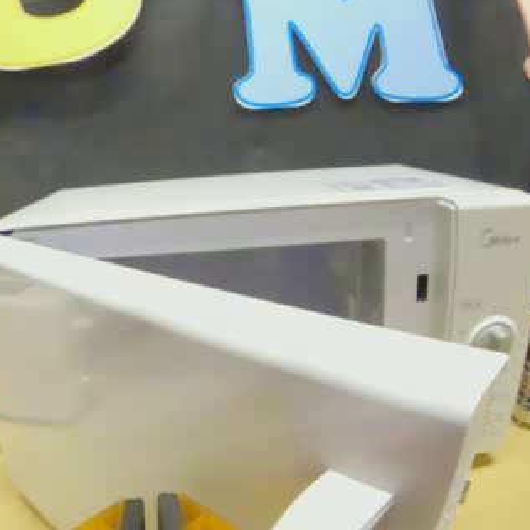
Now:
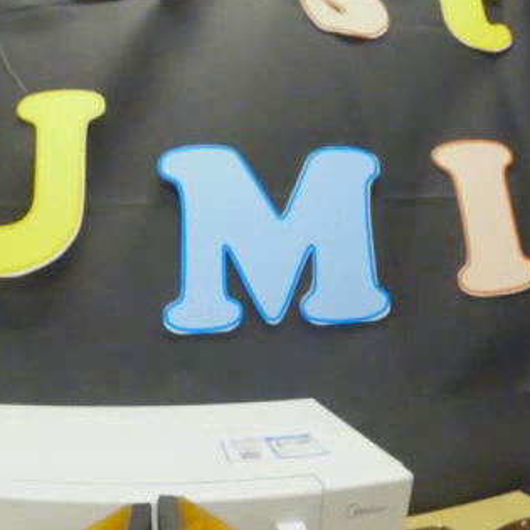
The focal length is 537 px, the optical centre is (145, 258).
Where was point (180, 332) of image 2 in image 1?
[253, 107]
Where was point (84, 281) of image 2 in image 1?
[148, 66]
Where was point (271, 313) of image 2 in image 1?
[344, 88]
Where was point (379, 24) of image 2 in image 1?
out of view
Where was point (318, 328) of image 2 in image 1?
[393, 106]
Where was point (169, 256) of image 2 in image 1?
[234, 35]
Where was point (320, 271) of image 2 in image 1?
[389, 49]
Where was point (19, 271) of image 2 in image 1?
[80, 55]
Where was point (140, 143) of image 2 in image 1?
out of view
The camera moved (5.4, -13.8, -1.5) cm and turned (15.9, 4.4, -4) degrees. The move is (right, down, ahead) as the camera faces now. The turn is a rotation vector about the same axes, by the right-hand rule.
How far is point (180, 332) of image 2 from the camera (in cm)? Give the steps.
Match in image 1: (253, 107)
Lens distortion: too large to triangulate
Estimated depth ~ 77.5 cm
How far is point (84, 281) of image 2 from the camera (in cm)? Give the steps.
Match in image 1: (148, 66)
Lens distortion: too large to triangulate
Estimated depth ~ 78.4 cm
